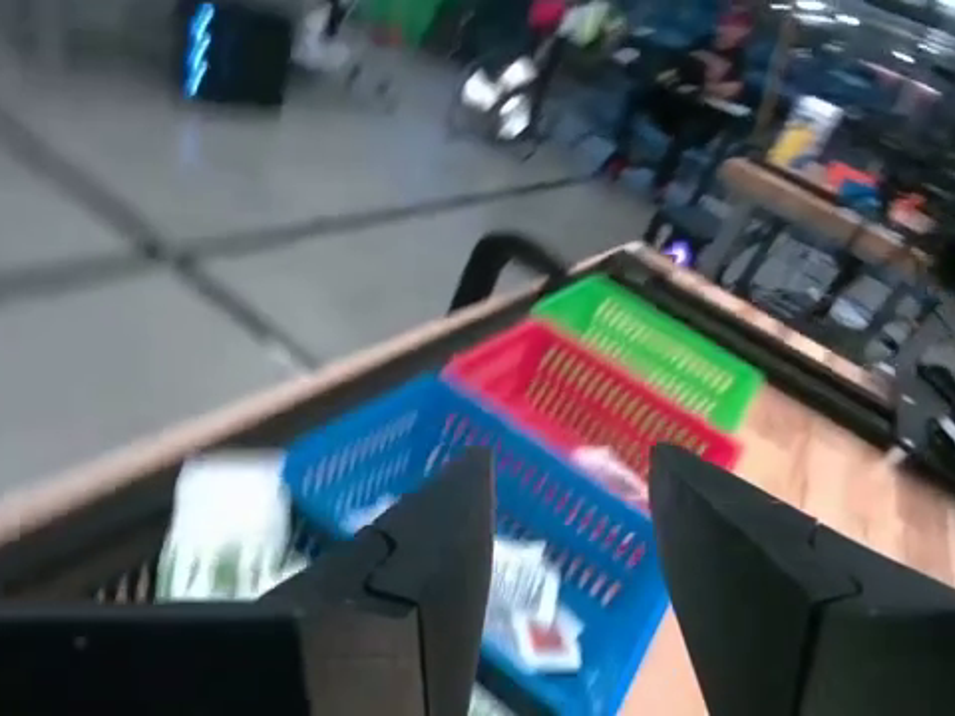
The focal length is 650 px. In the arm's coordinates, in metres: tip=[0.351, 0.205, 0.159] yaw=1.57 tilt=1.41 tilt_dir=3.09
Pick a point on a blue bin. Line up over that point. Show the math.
Blue bin: at (375, 454)
Spot straight below the gripper: below the image
Offset right in the image ≈ -0.036 m
Offset up in the image ≈ 0.157 m
Image right, in the arm's axes = (cos(yaw), sin(yaw)) = (cos(1.57), sin(1.57)) = (0.001, 1.000)
Image up, in the arm's axes = (-sin(yaw), cos(yaw)) = (-1.000, 0.001)
Move = offset right × image right + offset up × image up = -0.036 × (0.001, 1.000) + 0.157 × (-1.000, 0.001) = (-0.157, -0.036) m
New position = tip + move = (0.351, 0.205) + (-0.157, -0.036) = (0.194, 0.169) m
Distance to move = √((-0.157)² + (-0.036)²) = 0.161 m
Lined up before the move (within 0.02 m)? 0.161 ≥ 0.02, so no
